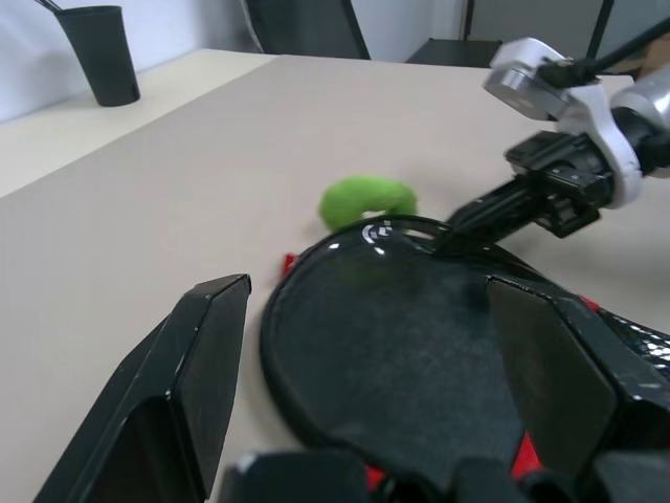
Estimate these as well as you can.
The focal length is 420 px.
The distance between the lens and the point at <355, 386> is 22.3 cm.
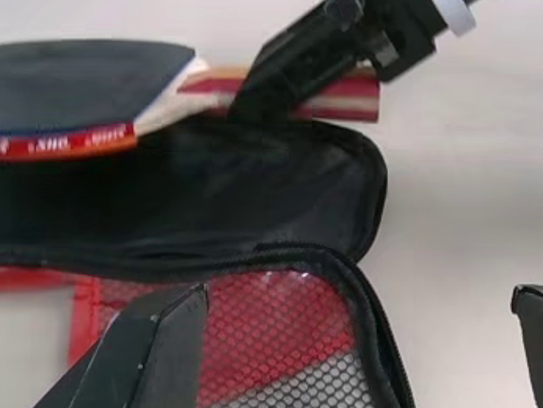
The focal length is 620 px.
The distance between the lens and the point at <331, 303> is 24.3 cm.
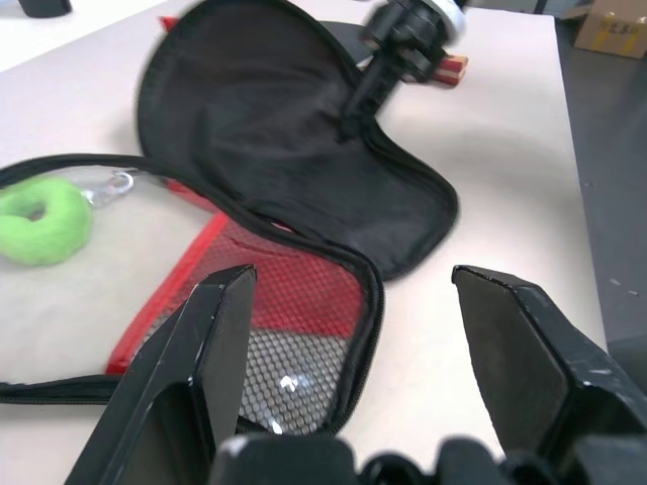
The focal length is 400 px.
The distance between the lens and the point at <306, 78> is 34.0 cm.
